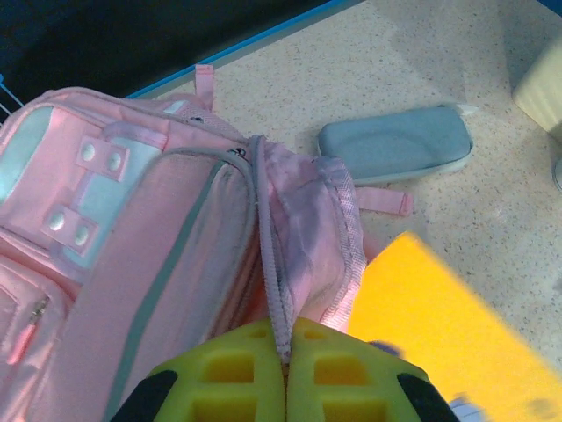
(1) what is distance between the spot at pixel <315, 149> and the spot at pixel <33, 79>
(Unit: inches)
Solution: Approximately 14.2 inches.
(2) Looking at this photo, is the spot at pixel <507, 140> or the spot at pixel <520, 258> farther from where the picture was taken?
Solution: The spot at pixel <507, 140>.
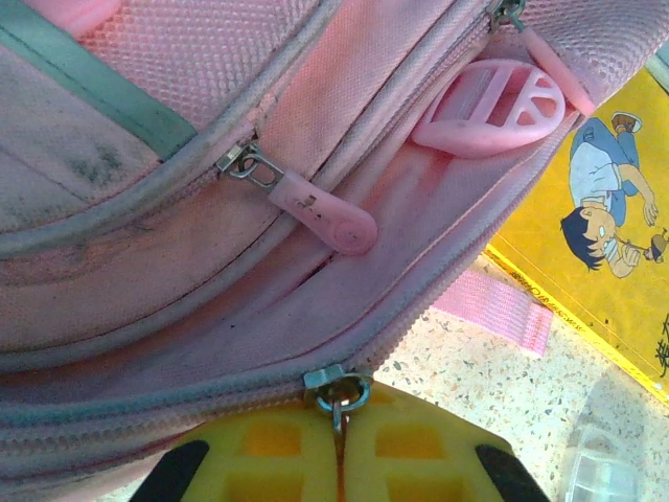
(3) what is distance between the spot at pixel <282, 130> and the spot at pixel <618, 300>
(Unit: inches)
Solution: Approximately 8.6 inches.
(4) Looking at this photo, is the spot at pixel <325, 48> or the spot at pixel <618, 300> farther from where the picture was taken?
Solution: The spot at pixel <618, 300>.
